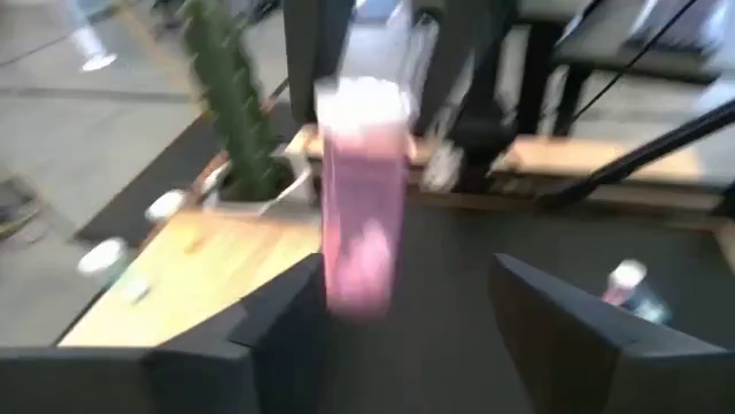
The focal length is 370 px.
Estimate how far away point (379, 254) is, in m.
0.11
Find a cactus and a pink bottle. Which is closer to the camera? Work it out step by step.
Cactus: pixel (221, 59), depth ≈ 38.1 cm
Pink bottle: pixel (361, 105), depth ≈ 9.3 cm
Compare the depths: 9.3 < 38.1
Closer: pink bottle
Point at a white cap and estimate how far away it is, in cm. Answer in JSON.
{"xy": [628, 274], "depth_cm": 42.4}
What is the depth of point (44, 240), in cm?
197.8
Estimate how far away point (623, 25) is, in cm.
89.3
